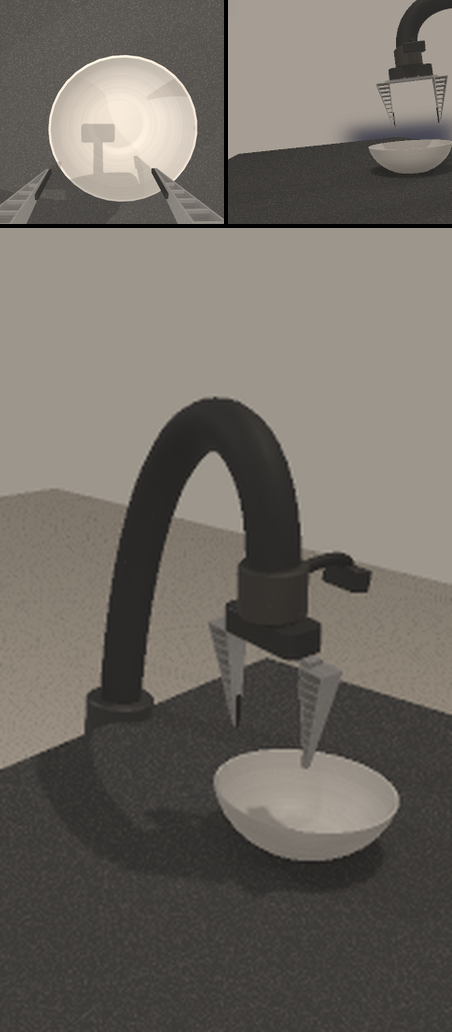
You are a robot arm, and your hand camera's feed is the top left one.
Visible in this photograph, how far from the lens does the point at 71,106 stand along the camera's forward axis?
234 millimetres

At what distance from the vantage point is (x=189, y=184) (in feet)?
0.943

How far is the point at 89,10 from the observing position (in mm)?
250

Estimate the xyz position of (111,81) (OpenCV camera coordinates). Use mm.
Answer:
(-1, -47, 243)

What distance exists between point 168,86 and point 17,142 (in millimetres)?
256

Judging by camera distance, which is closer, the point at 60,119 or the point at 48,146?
the point at 60,119

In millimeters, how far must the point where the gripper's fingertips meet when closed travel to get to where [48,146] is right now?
140

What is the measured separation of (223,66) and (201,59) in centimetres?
3.8

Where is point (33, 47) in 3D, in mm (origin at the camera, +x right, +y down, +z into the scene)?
(-127, -105, 250)

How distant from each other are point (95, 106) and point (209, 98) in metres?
0.190

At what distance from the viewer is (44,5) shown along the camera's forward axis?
24.5 cm

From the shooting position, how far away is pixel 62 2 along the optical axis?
0.809ft

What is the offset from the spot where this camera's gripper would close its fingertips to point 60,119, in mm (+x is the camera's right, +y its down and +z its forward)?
(-62, -51, 54)

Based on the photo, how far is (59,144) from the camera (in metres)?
0.221

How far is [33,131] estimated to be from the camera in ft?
0.862

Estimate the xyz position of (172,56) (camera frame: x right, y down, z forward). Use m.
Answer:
(0.098, -0.090, 0.265)

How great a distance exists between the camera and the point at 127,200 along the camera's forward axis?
0.718 ft

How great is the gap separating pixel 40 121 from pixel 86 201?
0.530 feet

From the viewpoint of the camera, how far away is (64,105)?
0.727 feet

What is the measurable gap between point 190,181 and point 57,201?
0.776 ft

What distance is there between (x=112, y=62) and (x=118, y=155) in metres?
0.151
